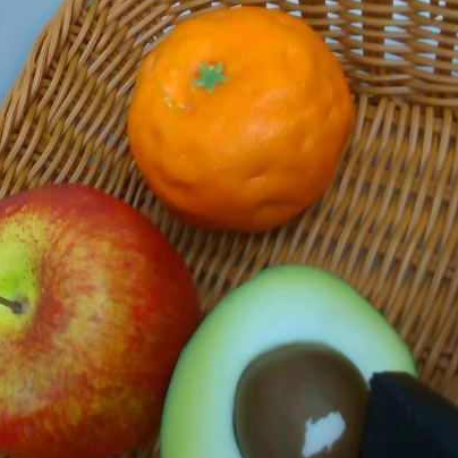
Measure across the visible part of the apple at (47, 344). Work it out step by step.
Actual size ≈ 7.0 cm
Edges: (4, 454), (106, 194)
Apparent size = √((106 - 4)² + (454 - 194)²) = 279 px
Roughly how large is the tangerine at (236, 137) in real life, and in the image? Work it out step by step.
Actual size ≈ 6.4 cm
Edges: (216, 228), (266, 9)
Apparent size = √((266 - 216)² + (228 - 9)²) = 225 px
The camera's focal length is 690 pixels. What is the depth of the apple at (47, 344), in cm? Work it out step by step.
Depth = focal length × actual size / apparent size = 690 × 7.0 / 279 = 17.3 cm
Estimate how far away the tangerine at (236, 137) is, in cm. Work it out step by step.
Depth = focal length × actual size / apparent size = 690 × 6.4 / 225 = 19.6 cm
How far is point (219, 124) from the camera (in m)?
0.18
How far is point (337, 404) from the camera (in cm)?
14.5
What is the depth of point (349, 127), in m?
0.19
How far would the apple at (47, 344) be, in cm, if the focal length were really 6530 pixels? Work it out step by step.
Depth = focal length × actual size / apparent size = 6530 × 7.0 / 279 = 163.8 cm
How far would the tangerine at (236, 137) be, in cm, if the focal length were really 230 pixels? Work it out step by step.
Depth = focal length × actual size / apparent size = 230 × 6.4 / 225 = 6.5 cm
